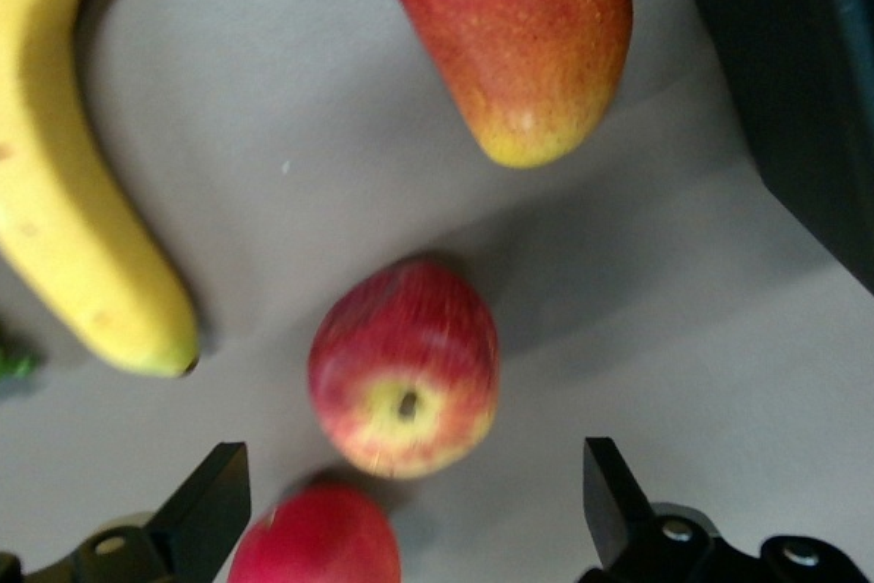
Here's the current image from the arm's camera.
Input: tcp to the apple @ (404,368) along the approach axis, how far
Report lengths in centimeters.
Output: 2.0 centimeters
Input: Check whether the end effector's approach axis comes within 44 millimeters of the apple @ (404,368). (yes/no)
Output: yes
